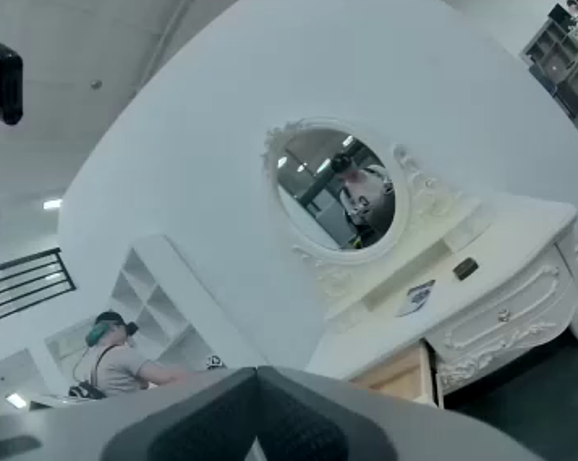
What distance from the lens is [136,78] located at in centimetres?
376.6

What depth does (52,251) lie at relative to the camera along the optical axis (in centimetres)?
258.9

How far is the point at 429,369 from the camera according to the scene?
1.757 ft

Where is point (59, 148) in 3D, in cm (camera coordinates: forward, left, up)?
(336.2, 428.7, 166.3)

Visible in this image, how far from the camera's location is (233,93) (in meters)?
1.134

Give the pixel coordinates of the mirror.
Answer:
(342, 188)

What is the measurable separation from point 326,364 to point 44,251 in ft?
13.041

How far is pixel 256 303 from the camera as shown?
1.343 m

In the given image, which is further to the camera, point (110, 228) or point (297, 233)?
point (110, 228)

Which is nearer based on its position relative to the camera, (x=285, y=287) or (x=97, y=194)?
(x=285, y=287)

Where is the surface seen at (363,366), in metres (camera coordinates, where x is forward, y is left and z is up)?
(0.642, -0.223, -0.389)

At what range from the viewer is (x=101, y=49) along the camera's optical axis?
2943 mm

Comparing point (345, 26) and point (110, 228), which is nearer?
point (345, 26)

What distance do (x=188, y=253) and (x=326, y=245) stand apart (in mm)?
911

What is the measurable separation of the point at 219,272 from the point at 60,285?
2929 millimetres

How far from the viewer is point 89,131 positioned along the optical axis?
3730 millimetres

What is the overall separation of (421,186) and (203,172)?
108.5 centimetres

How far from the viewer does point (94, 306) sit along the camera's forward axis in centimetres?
238.0
